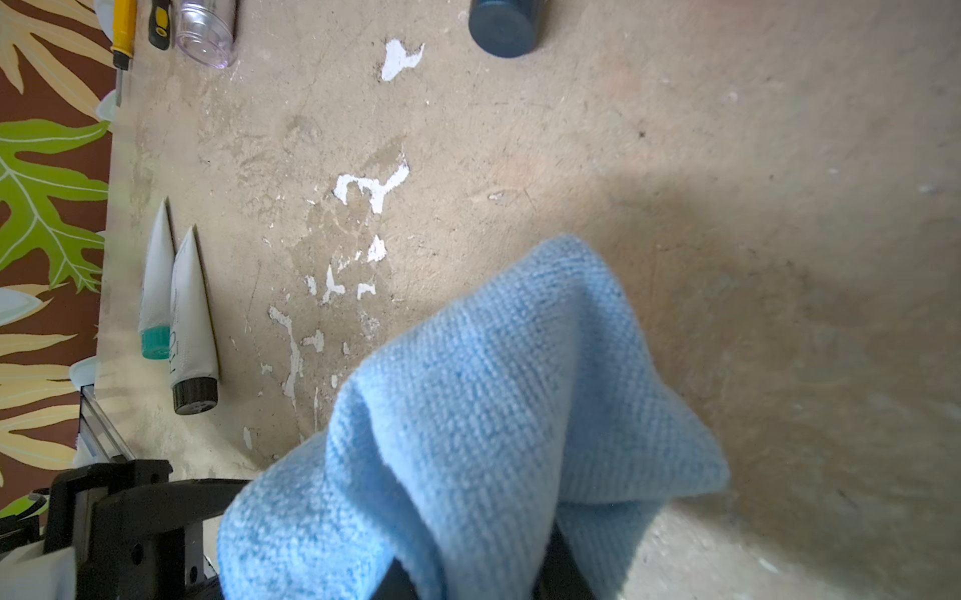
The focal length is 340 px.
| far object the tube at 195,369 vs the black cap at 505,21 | the tube |
